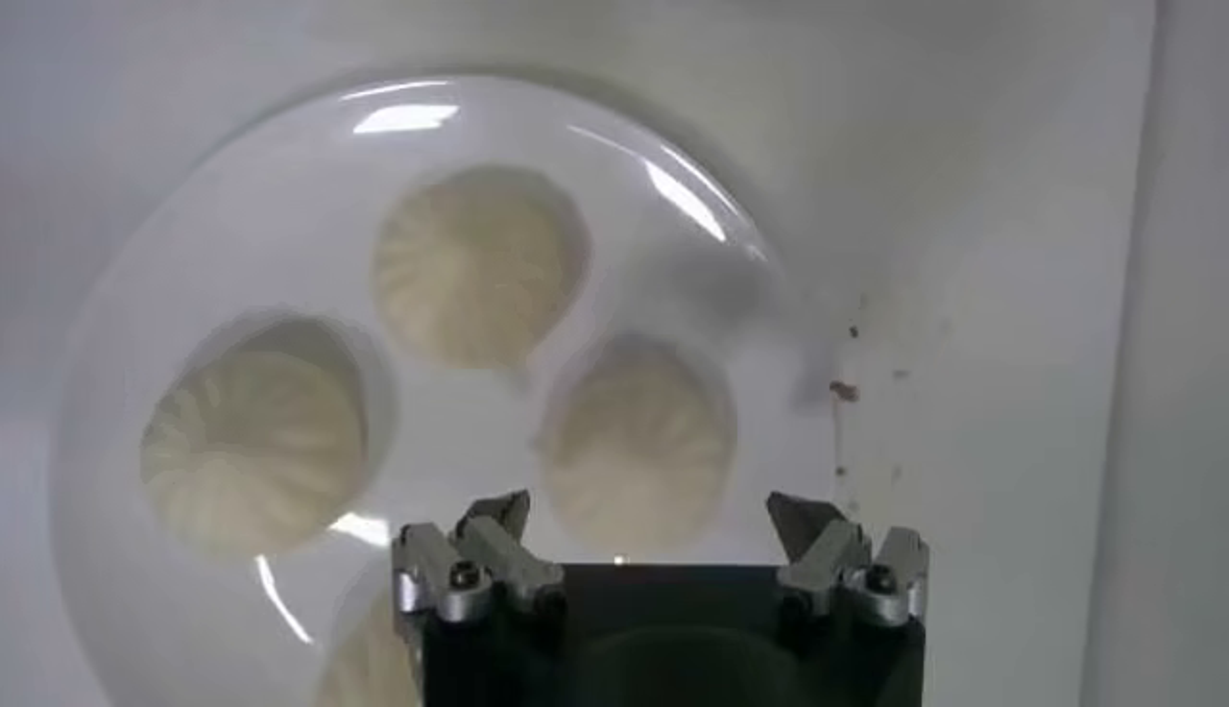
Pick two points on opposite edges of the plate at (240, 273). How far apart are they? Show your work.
Physical size ≈ 31.2 cm
Edge pixels: (51, 480), (775, 261)
Apparent size = √((775 - 51)² + (480 - 261)²) = 756 px
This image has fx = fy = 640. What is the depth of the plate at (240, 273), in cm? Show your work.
Depth = focal length · physical size / apparent size = 640 · 31.2 / 756 = 26.4 cm
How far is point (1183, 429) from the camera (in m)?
0.319
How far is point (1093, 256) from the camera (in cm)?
33.5
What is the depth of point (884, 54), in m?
0.325
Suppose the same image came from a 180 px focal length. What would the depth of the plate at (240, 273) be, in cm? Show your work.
Depth = focal length · physical size / apparent size = 180 · 31.2 / 756 = 7.4 cm
